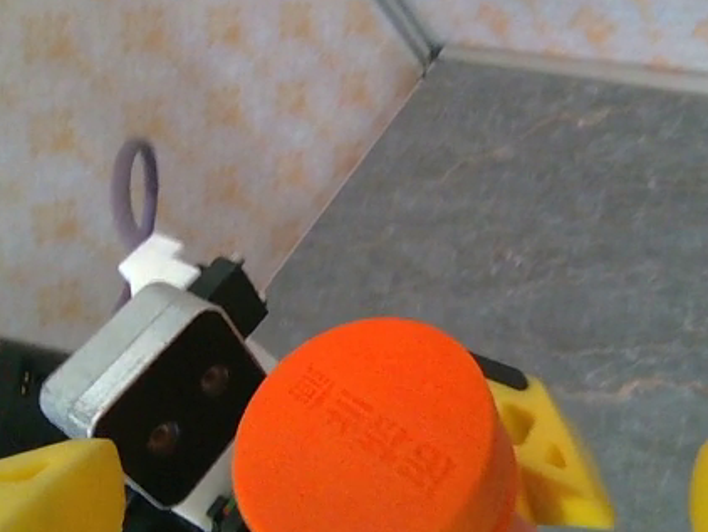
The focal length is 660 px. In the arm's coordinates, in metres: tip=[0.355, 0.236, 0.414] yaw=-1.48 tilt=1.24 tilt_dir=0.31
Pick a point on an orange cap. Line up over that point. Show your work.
Orange cap: pixel (374, 472)
Where the gripper would land: (461, 504)
Error right in the image: about -0.013 m
Error up in the image: about 0.006 m
Image right, in the arm's axes = (cos(yaw), sin(yaw)) = (cos(-1.48), sin(-1.48)) = (0.091, -0.996)
Image up, in the arm's axes = (-sin(yaw), cos(yaw)) = (0.996, 0.091)
Move = error right * image right + error up * image up = -0.013 * (0.091, -0.996) + 0.006 * (0.996, 0.091) = (0.005, 0.013) m
New position = tip + move = (0.355, 0.236) + (0.005, 0.013) = (0.360, 0.249) m
Length of the move = sqrt(0.005^2 + 0.013^2) = 0.014 m
Lined up already (within 0.02 m)? 0.014 < 0.02, so yes
